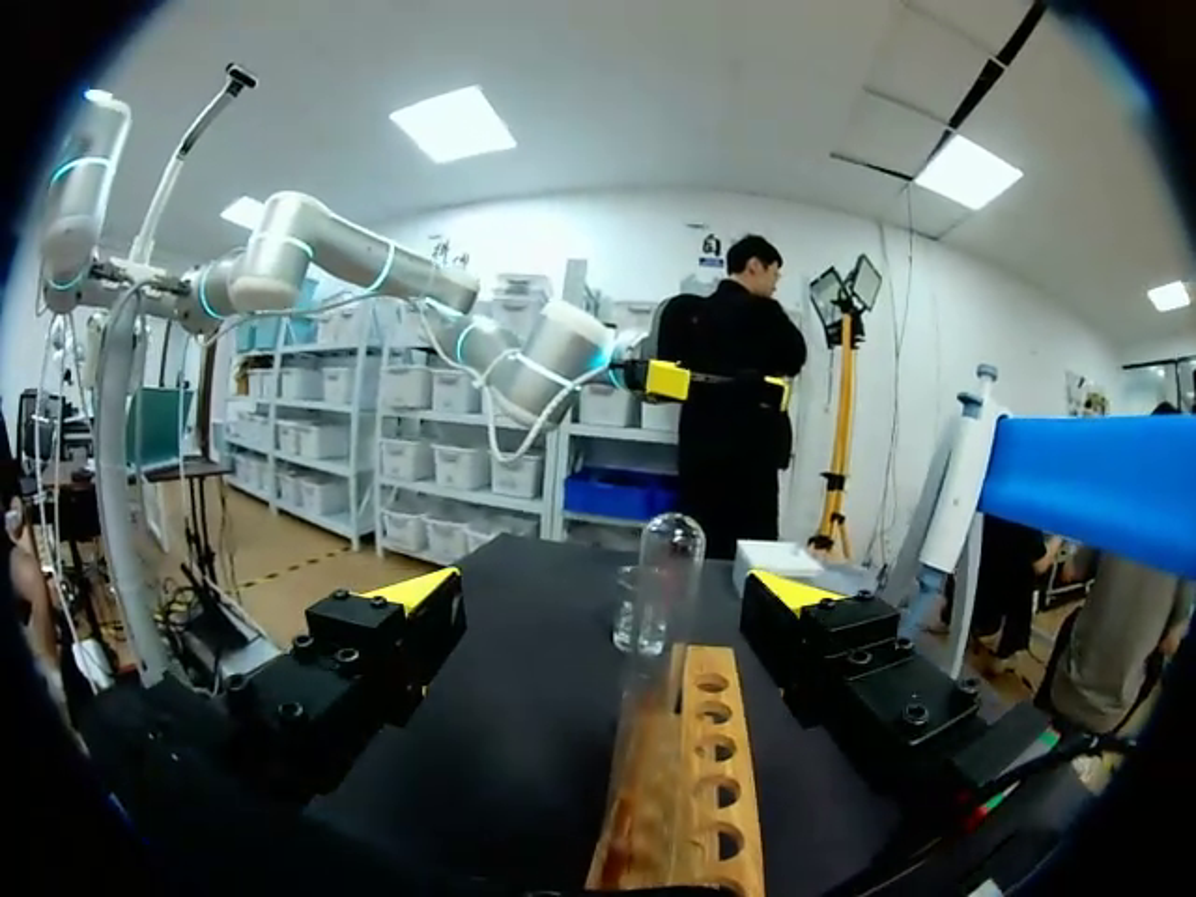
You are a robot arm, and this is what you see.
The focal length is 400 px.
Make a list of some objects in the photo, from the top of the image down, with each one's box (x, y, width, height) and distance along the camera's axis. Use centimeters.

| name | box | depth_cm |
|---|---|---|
| white storage bin | [491, 295, 53, 43] | 206.5 |
| white storage bin | [611, 301, 49, 32] | 195.3 |
| white storage bin | [379, 364, 53, 45] | 204.5 |
| white storage bin | [278, 366, 45, 34] | 235.9 |
| white storage bin | [432, 370, 48, 43] | 207.9 |
| white storage bin | [579, 385, 60, 43] | 194.3 |
| white storage bin | [641, 402, 41, 32] | 186.8 |
| white storage bin | [275, 420, 26, 34] | 238.2 |
| white storage bin | [292, 422, 57, 36] | 243.3 |
| white storage bin | [379, 439, 55, 43] | 208.5 |
| white storage bin | [434, 445, 56, 45] | 206.4 |
| white storage bin | [490, 452, 54, 47] | 204.7 |
| blue plastic bin | [564, 469, 96, 52] | 185.0 |
| white storage bin | [277, 469, 28, 39] | 242.6 |
| white storage bin | [299, 475, 50, 41] | 239.1 |
| white box | [381, 510, 47, 43] | 210.9 |
| white storage bin | [424, 516, 45, 46] | 205.4 |
| white box | [733, 540, 91, 58] | 48.9 |

